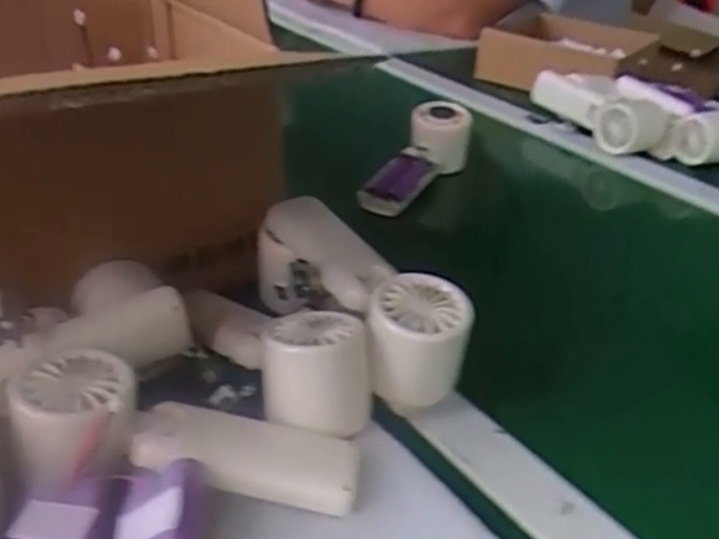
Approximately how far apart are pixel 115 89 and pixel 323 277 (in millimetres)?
173

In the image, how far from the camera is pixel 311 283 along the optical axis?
0.430 metres

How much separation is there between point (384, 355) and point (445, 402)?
2.24 inches

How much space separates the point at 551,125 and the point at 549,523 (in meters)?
0.581

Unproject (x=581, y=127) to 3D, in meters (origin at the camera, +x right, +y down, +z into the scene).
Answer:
(0.257, -0.164, 0.842)

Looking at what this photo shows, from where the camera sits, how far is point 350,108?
2.585 ft

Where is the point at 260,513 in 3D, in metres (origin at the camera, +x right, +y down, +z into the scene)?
(-0.045, 0.110, 0.327)

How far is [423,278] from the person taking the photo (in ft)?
1.311

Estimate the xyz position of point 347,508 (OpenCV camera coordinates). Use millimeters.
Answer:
(-5, 110, 335)

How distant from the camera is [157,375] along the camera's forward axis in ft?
1.337

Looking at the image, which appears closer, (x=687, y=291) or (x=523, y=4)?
(x=687, y=291)

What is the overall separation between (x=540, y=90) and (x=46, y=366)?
69.6cm

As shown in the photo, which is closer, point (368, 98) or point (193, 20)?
point (193, 20)

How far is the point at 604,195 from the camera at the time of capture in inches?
31.91

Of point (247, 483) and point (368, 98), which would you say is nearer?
point (247, 483)

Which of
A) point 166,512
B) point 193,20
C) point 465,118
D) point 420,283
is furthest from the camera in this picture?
point 465,118

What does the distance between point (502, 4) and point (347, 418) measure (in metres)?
0.972

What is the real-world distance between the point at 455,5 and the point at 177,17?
0.642 metres

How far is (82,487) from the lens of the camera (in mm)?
323

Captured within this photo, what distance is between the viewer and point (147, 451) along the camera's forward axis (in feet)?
1.100

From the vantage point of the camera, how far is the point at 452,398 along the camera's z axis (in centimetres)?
42.0

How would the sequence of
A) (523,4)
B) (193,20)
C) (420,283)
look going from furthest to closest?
(523,4)
(193,20)
(420,283)

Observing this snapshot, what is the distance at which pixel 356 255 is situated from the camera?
17.68 inches
